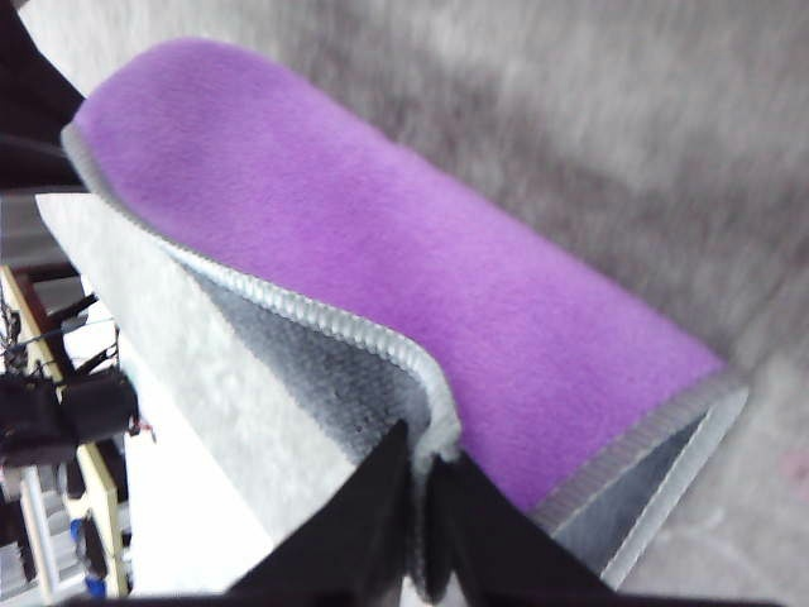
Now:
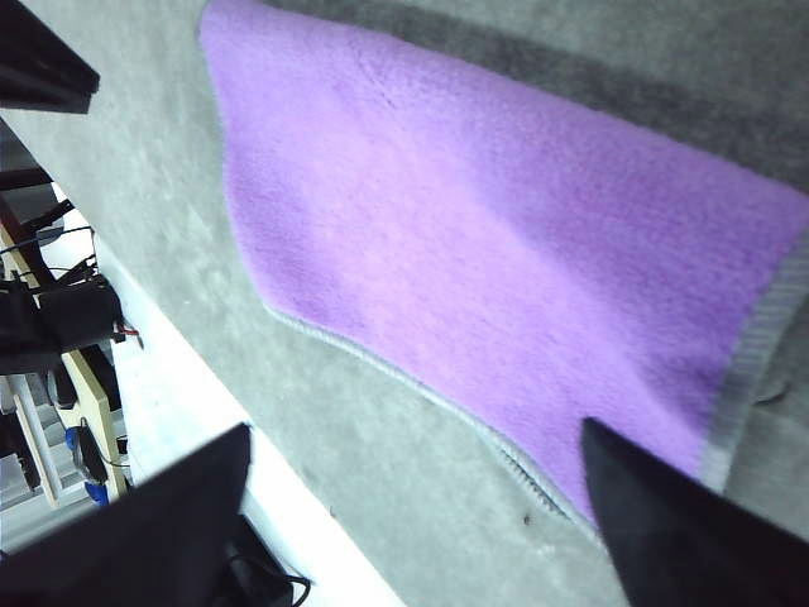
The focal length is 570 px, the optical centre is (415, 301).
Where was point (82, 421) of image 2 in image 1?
[88, 512]
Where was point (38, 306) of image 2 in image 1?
[60, 399]
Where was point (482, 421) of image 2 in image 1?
hidden
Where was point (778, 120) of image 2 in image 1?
[684, 293]
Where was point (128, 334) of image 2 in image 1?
[142, 428]
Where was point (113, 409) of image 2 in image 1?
[120, 500]
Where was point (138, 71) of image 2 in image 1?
hidden
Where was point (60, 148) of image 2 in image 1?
[95, 254]
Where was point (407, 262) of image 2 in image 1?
hidden
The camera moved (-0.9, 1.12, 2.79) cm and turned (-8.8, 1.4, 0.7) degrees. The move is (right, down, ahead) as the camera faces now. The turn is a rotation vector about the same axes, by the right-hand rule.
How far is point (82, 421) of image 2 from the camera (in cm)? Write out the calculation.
Same point in image 1: (88, 512)
Lens distortion: small
Without the rotation = (88, 512) rotated by (8.8, -1.4, -0.7) degrees = (86, 423)
Disparity in x = 86 − 82 = 4 px, too small to triangulate
Depth by eye ≈ 103.1 cm
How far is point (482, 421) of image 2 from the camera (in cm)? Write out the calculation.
Same point in image 1: hidden, so can't triangulate
Depth by eye ≈ 19.9 cm
